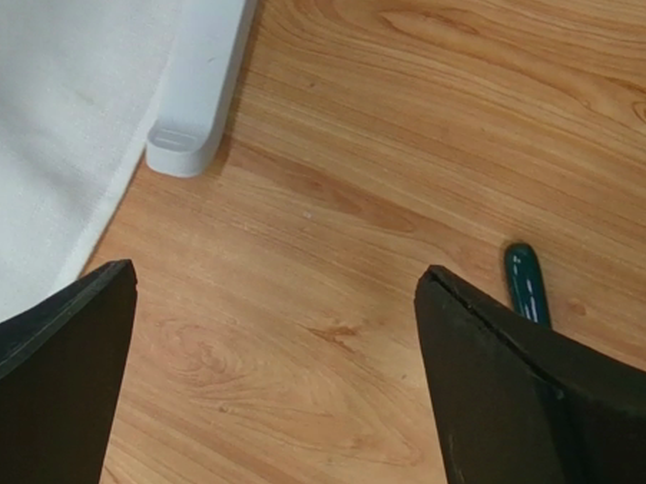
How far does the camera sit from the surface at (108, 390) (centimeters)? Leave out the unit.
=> 12.7
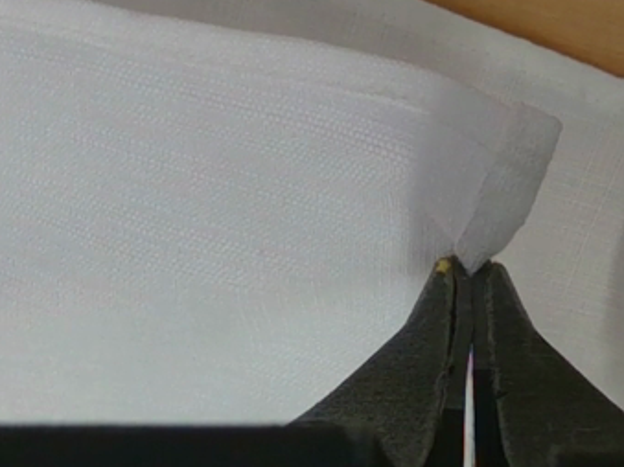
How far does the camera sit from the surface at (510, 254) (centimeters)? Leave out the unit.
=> 21.4
